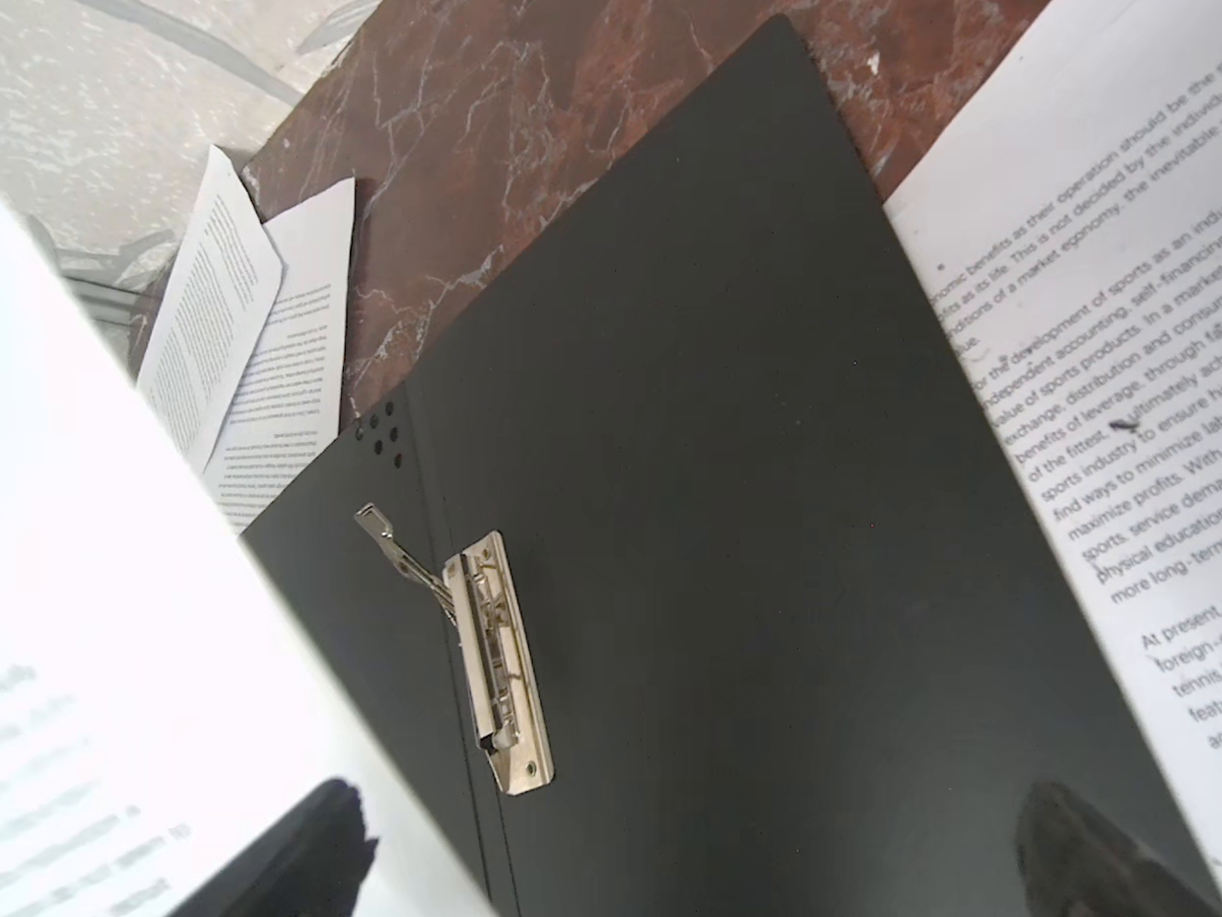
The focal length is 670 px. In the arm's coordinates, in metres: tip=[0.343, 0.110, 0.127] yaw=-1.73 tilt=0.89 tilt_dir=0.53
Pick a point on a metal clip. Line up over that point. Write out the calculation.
Metal clip: at (475, 592)
Where the gripper would land: (933, 684)
Error right in the picture ≈ -0.182 m
Error up in the picture ≈ 0.020 m
Picture right, in the arm's axes = (cos(yaw), sin(yaw)) = (cos(-1.73), sin(-1.73)) = (-0.159, -0.987)
Picture up, in the arm's axes = (-sin(yaw), cos(yaw)) = (0.987, -0.159)
Move = error right × picture right + error up × picture up = -0.182 × (-0.159, -0.987) + 0.020 × (0.987, -0.159) = (0.049, 0.176) m
Target = tip + move = (0.343, 0.110) + (0.049, 0.176) = (0.392, 0.286) m
Length of the move = √(0.049² + 0.176²) = 0.183 m
Already lined up (within 0.02 m)? 0.183 ≥ 0.02, so no
